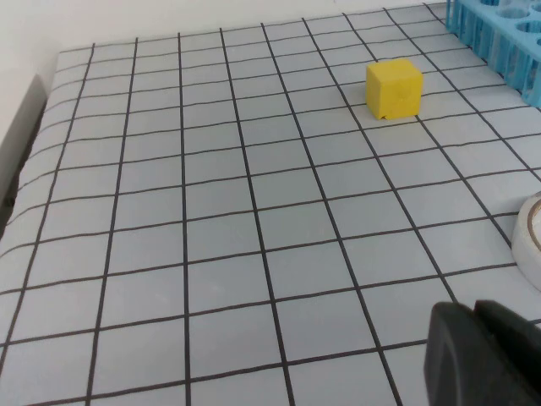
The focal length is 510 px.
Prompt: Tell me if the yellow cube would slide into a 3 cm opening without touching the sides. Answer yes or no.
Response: No

